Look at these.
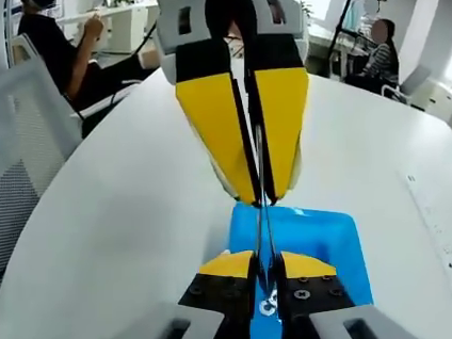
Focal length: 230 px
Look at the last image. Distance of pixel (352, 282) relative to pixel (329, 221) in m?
~0.069 m.
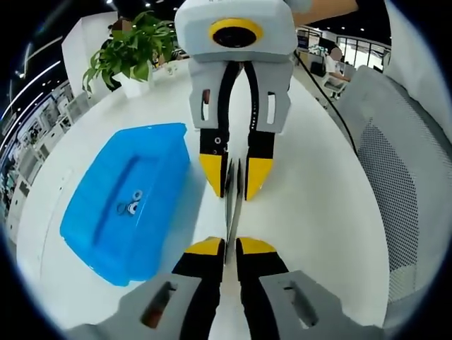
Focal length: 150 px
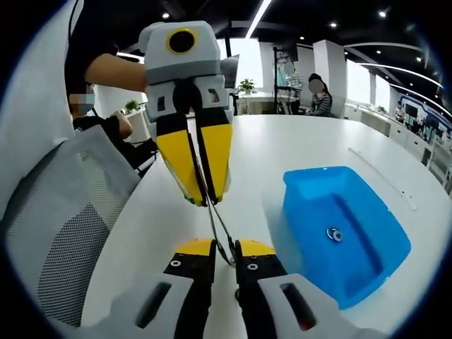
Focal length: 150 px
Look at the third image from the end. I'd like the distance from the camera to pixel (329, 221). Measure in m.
~0.207 m.
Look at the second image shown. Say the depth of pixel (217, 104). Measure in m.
~0.111 m.
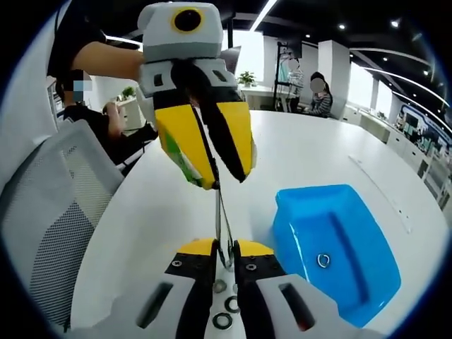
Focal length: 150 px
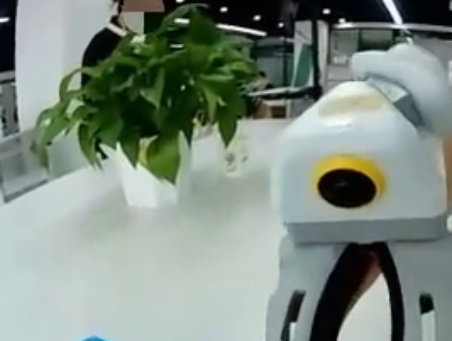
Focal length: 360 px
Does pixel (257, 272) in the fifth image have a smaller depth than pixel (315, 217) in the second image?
No.
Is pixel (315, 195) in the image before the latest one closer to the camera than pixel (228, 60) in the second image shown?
No.
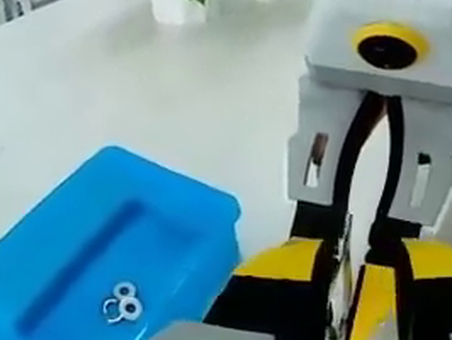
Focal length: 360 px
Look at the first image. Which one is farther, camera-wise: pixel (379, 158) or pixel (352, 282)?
Pixel (379, 158).
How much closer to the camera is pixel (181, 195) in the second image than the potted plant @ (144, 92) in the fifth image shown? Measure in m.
0.329 m.
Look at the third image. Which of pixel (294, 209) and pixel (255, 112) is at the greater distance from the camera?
Pixel (255, 112).
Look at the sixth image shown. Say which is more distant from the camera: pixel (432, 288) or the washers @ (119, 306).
The washers @ (119, 306).
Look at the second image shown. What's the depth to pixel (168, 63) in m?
~0.446 m.
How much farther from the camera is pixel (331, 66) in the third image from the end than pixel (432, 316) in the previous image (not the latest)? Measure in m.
2.262 m.
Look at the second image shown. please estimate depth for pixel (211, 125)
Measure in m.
~0.118 m.
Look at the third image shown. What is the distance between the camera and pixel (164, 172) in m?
~0.302 m.
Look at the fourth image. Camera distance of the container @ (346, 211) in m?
~0.153 m.
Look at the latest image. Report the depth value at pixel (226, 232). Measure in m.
~0.211 m.
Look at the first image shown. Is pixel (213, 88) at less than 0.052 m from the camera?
No.
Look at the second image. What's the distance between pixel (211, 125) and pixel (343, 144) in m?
~0.227 m.
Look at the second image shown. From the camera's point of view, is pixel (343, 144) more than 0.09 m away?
Yes.
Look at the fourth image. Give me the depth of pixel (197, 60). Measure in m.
~0.111 m.
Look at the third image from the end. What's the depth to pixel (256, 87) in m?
~2.458 m.
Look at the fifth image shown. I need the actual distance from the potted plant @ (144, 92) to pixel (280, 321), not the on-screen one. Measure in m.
~0.403 m.
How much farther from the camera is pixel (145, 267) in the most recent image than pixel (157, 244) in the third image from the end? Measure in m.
0.092 m.
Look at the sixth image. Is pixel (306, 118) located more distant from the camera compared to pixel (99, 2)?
No.
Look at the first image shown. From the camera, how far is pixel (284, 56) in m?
~0.080 m.
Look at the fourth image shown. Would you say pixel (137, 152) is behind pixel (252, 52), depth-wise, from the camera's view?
No.
